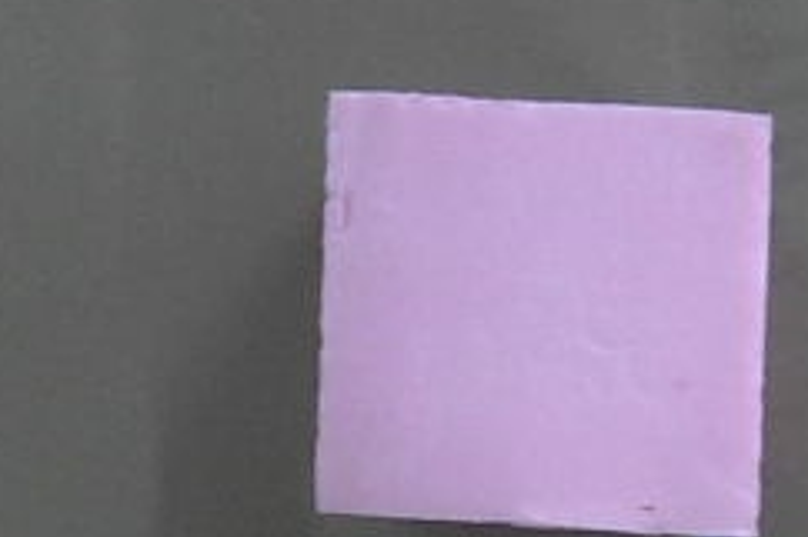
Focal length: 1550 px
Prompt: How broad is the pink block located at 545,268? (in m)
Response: ~0.061 m.

